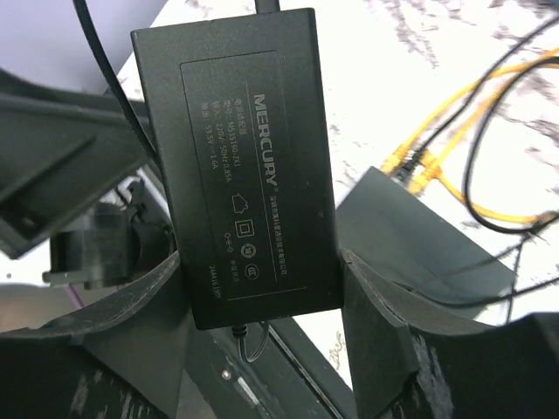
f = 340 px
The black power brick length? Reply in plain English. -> The longest side of the black power brick is approximately 10.3 cm.
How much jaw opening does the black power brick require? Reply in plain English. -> The black power brick measures 5.6 cm across.
